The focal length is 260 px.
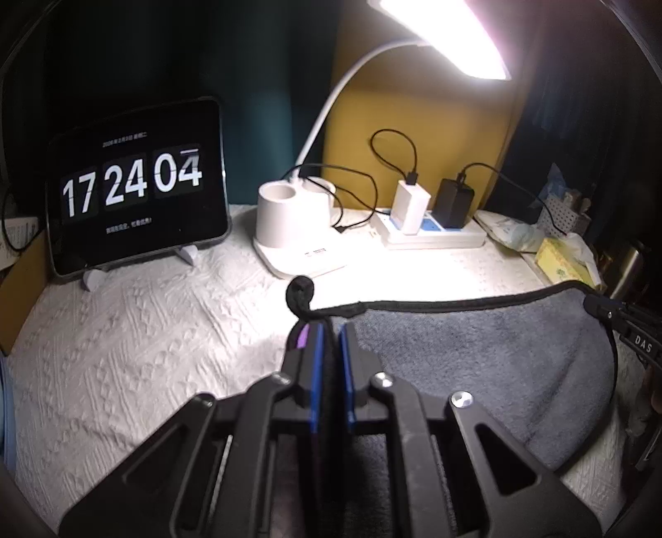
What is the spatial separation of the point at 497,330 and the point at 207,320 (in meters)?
0.23

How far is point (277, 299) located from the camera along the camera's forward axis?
0.24m

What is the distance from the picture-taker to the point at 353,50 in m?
0.22

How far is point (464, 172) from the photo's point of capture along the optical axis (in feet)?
1.00

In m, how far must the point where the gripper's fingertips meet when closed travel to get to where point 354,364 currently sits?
0.04

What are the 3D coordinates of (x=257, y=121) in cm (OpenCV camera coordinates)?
(-9.0, -18.4, 27.3)

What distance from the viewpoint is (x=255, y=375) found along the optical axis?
17.6cm

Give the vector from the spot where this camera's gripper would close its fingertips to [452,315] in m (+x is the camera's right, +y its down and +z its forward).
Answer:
(0.077, -0.005, 0.012)

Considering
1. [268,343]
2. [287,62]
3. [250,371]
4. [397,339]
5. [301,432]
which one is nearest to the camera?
[301,432]

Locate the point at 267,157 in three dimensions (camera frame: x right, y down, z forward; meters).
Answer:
(-0.083, -0.146, 0.309)

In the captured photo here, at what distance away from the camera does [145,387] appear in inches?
5.62

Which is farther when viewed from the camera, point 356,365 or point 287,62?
point 287,62

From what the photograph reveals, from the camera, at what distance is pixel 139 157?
212 mm

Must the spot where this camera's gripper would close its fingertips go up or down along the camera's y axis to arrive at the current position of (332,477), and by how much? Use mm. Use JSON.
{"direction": "down", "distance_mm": 45}

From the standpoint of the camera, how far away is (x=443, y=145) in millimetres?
309

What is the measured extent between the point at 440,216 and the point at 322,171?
0.622 feet

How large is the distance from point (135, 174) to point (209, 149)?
9.6cm

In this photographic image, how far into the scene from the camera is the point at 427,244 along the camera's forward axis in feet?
1.11

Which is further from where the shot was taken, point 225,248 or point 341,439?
point 225,248

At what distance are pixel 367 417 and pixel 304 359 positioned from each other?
34mm

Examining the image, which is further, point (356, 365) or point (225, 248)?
point (225, 248)

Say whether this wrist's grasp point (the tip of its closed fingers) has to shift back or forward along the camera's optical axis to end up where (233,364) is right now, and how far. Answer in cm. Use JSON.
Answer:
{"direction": "forward", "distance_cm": 4.8}

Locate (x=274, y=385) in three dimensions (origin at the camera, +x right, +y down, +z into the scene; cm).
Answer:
(-1.8, 3.8, 7.4)

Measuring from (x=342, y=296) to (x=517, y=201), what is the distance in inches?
18.57

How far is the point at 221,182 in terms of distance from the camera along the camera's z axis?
269 mm

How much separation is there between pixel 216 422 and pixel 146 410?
0.446ft

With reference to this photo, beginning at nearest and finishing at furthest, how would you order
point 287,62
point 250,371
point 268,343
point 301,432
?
point 301,432, point 250,371, point 268,343, point 287,62
